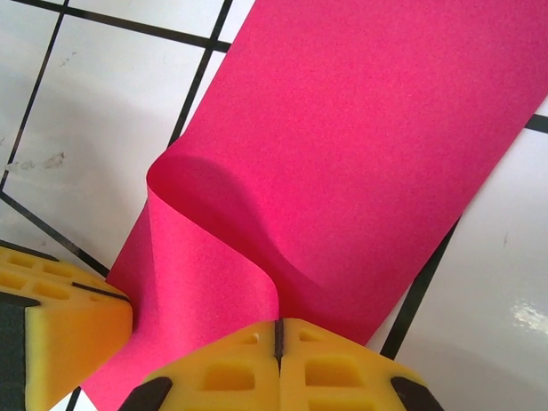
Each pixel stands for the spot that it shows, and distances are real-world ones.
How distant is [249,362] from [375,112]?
75 millimetres

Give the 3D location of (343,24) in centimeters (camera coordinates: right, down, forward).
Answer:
(2.2, -5.7, 11.0)

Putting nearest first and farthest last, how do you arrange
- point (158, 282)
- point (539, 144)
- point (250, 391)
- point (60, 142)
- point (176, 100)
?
1. point (250, 391)
2. point (539, 144)
3. point (158, 282)
4. point (176, 100)
5. point (60, 142)

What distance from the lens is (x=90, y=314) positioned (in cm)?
11.1

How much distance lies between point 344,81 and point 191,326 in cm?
8.9

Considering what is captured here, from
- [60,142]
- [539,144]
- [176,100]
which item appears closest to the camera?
[539,144]

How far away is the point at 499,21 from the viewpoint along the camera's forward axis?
9.2cm

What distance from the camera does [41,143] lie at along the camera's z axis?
0.565ft

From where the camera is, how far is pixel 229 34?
131mm

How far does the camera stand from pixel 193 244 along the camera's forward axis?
0.358ft

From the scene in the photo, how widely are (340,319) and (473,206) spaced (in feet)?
0.155

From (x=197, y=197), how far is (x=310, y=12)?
0.238ft

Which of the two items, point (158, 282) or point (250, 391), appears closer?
point (250, 391)

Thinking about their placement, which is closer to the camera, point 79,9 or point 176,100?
point 176,100

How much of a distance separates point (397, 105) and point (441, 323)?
0.199 ft

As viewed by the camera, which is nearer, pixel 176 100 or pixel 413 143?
pixel 413 143

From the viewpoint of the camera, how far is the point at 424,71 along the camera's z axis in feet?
0.323

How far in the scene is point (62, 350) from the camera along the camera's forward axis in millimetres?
103

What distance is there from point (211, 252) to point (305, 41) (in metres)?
0.075

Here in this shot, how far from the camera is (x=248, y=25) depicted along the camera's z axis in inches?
4.94

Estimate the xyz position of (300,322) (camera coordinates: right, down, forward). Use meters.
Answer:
(0.007, 0.029, 0.087)

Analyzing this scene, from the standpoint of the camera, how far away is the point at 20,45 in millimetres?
190

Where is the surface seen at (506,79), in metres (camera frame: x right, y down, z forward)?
(0.060, -0.032, 0.090)
